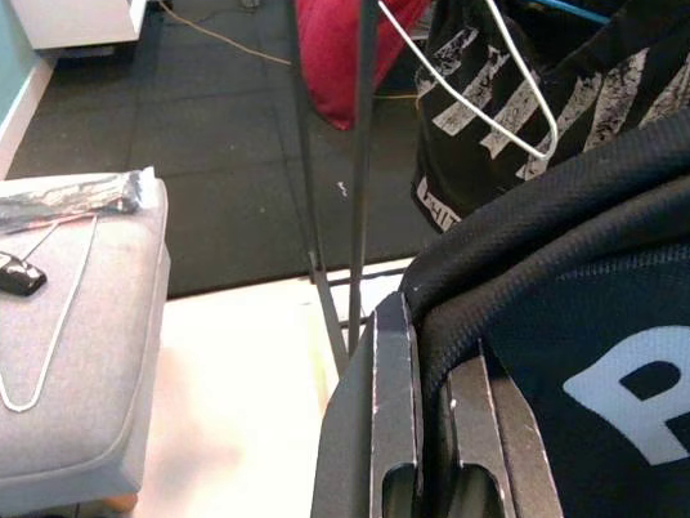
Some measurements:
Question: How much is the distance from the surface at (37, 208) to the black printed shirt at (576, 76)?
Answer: About 80.7 centimetres.

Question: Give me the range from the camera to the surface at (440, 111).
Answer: That's 65.3 centimetres.

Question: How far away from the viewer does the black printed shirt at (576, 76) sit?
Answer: Maybe 49.4 centimetres.

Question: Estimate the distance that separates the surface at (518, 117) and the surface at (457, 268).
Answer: They're about 51.3 centimetres apart.

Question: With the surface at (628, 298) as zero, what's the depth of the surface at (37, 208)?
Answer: 76.3 centimetres, approximately.

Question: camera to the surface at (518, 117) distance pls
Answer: Close to 54.7 centimetres.

